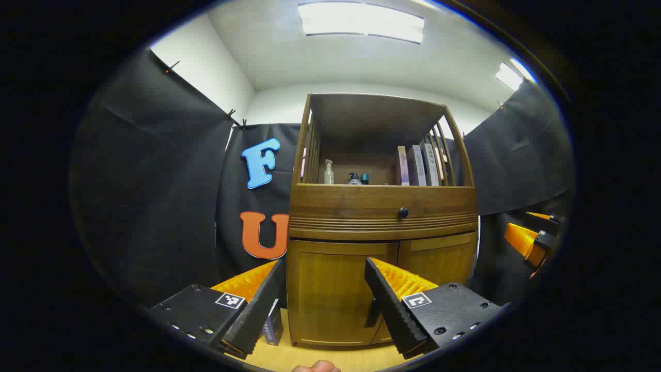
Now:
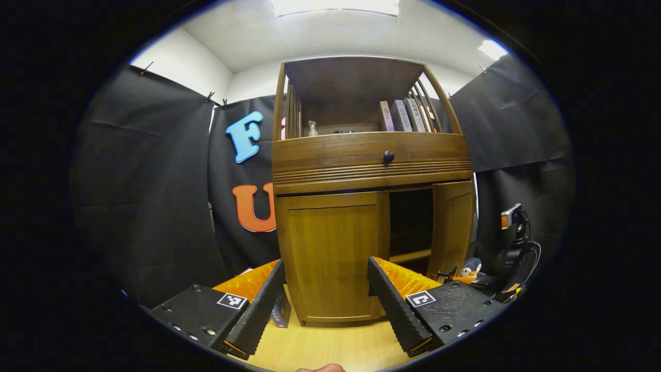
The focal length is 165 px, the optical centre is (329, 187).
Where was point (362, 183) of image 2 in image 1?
[374, 235]
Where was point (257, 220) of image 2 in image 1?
[261, 247]
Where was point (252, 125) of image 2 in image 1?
[268, 152]
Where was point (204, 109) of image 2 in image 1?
[223, 126]
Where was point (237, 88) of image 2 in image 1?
[258, 108]
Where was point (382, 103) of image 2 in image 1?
[400, 148]
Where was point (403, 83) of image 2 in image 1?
[421, 126]
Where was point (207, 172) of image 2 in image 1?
[218, 192]
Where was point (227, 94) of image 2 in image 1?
[248, 113]
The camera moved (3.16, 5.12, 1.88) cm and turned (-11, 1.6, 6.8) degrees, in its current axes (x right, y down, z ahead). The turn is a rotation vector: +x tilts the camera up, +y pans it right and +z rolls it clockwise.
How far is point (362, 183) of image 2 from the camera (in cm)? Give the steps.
In image 1: (374, 235)
Lens distortion: too large to triangulate
Depth by eye: about 34.9 cm
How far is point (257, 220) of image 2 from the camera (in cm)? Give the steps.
In image 1: (261, 247)
Lens distortion: too large to triangulate
Depth by eye: about 76.7 cm
